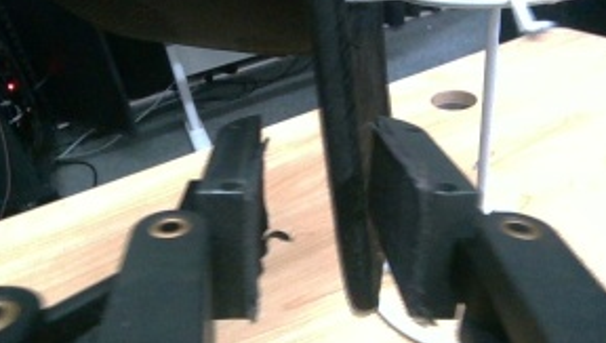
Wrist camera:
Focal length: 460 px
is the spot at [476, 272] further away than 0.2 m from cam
no
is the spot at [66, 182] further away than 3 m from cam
no
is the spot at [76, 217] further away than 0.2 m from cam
yes
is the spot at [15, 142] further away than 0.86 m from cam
yes
